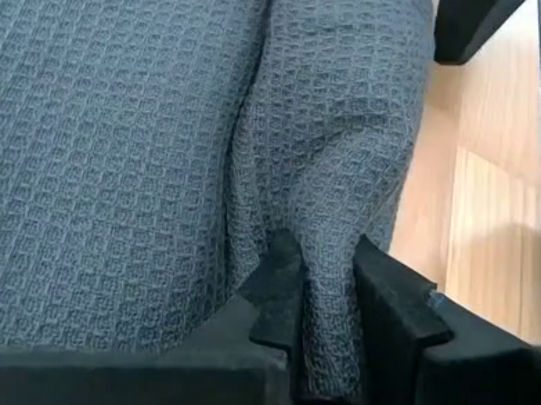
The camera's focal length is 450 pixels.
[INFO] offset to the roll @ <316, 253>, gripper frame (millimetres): left: 2; up: 10; back: 15
